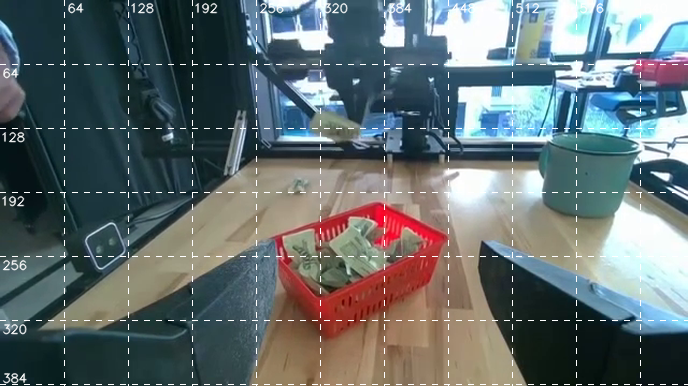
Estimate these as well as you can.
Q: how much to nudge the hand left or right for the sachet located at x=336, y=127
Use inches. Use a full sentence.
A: The left/right displacement of the sachet located at x=336, y=127 relative to the tool tip is 1.0 in to the left.
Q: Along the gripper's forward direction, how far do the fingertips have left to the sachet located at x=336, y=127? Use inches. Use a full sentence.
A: Depth-wise, along the approach, the sachet located at x=336, y=127 lies in front of the fingers by 11.5 in.
